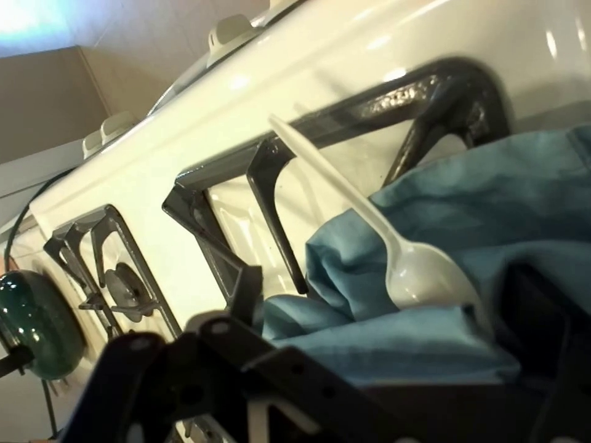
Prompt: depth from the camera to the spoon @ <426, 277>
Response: 6.4 inches

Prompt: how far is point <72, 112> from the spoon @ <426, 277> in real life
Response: 111.0 inches

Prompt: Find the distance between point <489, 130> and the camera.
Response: 7.0 inches

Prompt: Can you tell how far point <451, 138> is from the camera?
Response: 7.5 inches

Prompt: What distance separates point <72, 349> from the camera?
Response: 32.1 inches

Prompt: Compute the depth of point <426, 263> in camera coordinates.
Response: 6.3 inches

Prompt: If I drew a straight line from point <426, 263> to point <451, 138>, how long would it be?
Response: 2.4 inches

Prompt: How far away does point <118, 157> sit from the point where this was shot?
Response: 16.8 inches

